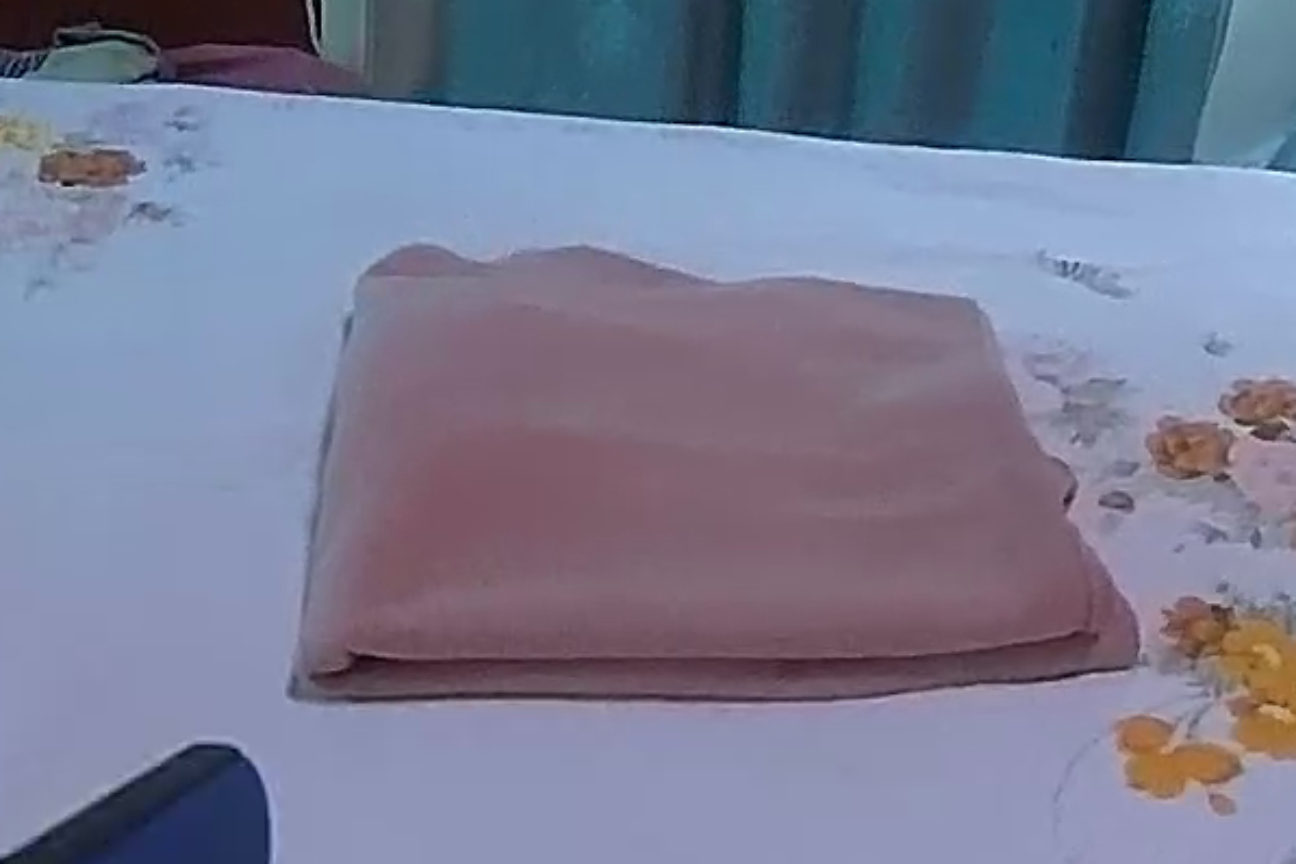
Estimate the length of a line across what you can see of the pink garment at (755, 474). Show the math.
Actual size ≈ 24.1 cm
Opposite edges: (318, 474), (1066, 474)
Size in pixels = 1066 - 318 = 748 px
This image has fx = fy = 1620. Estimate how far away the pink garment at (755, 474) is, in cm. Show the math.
Distance = focal length * actual size / size in pixels = 1620 * 24.1 / 748 = 52.2 cm
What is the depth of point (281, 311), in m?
0.64
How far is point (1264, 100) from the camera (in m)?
1.70
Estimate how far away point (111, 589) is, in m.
0.45
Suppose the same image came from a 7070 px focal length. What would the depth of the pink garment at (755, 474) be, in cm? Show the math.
Distance = focal length * actual size / size in pixels = 7070 * 24.1 / 748 = 227.8 cm
